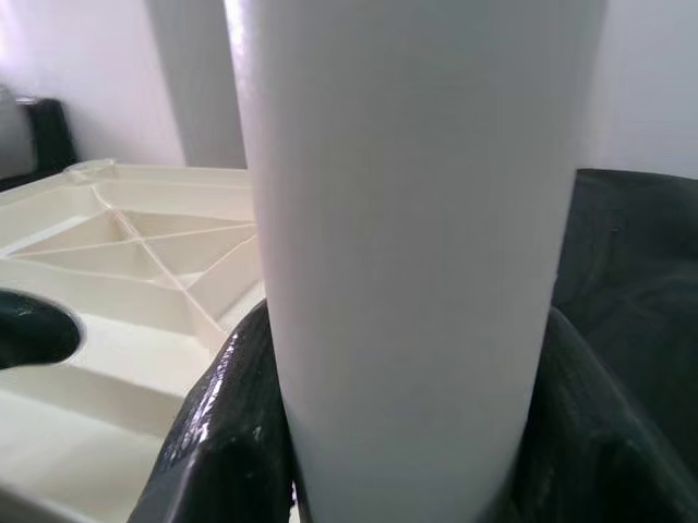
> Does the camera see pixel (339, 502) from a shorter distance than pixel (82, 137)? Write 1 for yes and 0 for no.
1
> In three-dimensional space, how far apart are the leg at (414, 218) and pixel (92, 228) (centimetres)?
About 45.5 cm
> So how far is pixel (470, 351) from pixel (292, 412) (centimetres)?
About 2.5 cm
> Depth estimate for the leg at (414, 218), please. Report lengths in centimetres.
About 5.0 cm
